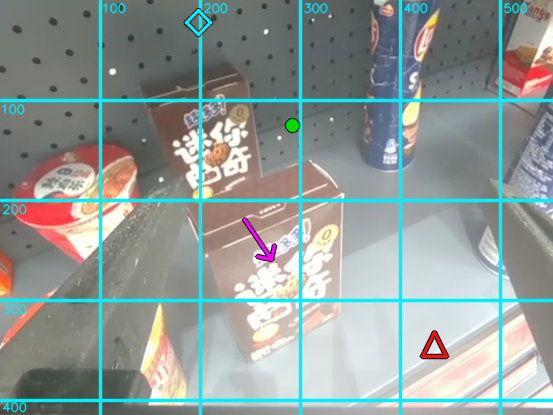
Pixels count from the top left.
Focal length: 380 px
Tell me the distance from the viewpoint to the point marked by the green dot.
45.3 centimeters
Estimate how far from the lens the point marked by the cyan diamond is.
33.9 centimeters
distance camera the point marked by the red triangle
30.8 centimeters
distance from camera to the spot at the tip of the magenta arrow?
23.1 centimeters
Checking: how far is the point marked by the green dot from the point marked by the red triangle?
28.3 centimeters
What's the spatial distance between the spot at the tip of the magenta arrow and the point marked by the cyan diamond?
23.1 centimeters
